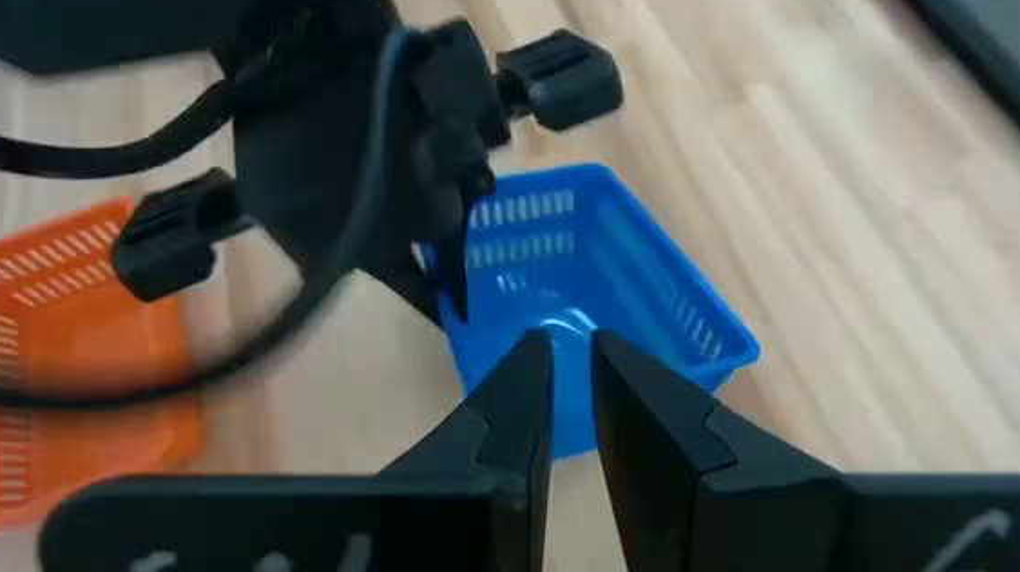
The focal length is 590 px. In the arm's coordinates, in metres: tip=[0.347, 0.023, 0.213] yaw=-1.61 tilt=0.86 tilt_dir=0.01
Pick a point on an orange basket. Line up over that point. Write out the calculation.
Orange basket: pixel (48, 326)
Going straight down, the gripper lands at: (565, 490)
Gap right in the image ≈ -0.312 m
Gap up in the image ≈ 0.091 m
Image right, in the arm's axes = (cos(yaw), sin(yaw)) = (cos(-1.61), sin(-1.61)) = (-0.039, -0.999)
Image up, in the arm's axes = (-sin(yaw), cos(yaw)) = (0.999, -0.039)
Move = gap right × image right + gap up × image up = -0.312 × (-0.039, -0.999) + 0.091 × (0.999, -0.039) = (0.103, 0.308) m
Target = tip + move = (0.347, 0.023) + (0.103, 0.308) = (0.450, 0.331) m
Length of the move = √(0.103² + 0.308²) = 0.325 m
Lined up before the move (within 0.02 m)? 0.325 ≥ 0.02, so no
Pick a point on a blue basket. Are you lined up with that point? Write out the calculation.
Blue basket: pixel (580, 270)
Going straight down, the gripper lands at: (565, 490)
Gap right in the image ≈ 0.011 m
Gap up in the image ≈ 0.118 m
Image right, in the arm's axes = (cos(yaw), sin(yaw)) = (cos(-1.61), sin(-1.61)) = (-0.039, -0.999)
Image up, in the arm's axes = (-sin(yaw), cos(yaw)) = (0.999, -0.039)
Move = gap right × image right + gap up × image up = 0.011 × (-0.039, -0.999) + 0.118 × (0.999, -0.039) = (0.117, -0.016) m
Target = tip + move = (0.347, 0.023) + (0.117, -0.016) = (0.464, 0.007) m
Length of the move = √(0.117² + (-0.016)²) = 0.118 m
Lined up (within 0.02 m)? 0.118 ≥ 0.02, so no
